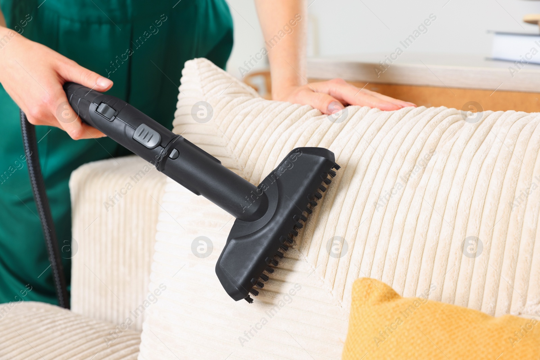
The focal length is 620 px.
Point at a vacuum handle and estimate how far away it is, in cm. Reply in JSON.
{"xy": [167, 152], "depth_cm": 66.2}
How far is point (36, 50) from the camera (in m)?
0.761
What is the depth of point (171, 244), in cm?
70.0
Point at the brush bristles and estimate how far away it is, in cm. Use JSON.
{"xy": [291, 233], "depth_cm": 63.2}
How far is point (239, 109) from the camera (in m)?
0.739
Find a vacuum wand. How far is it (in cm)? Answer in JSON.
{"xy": [221, 186], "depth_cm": 63.9}
